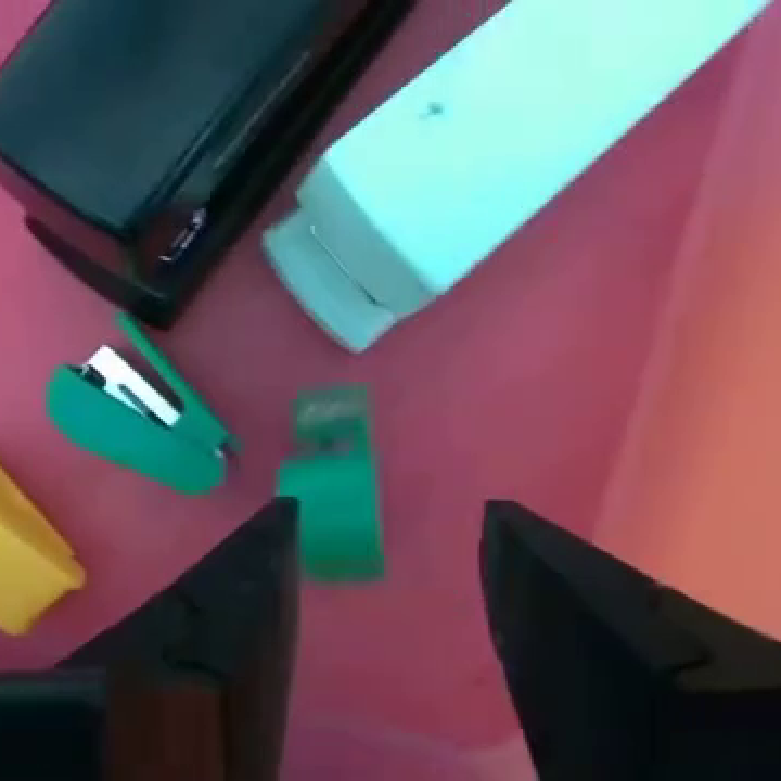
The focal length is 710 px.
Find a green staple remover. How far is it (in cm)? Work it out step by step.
Pixel: (330, 487)
Edges: (276, 490), (375, 480)
Size in pixels = √((375 - 276)² + (490 - 480)²) = 100 px
True size ≈ 1.8 cm
Depth = focal length · true size / size in pixels = 710 · 1.8 / 100 = 12.8 cm
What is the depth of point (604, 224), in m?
0.161
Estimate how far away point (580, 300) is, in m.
0.162
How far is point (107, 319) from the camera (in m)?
0.154
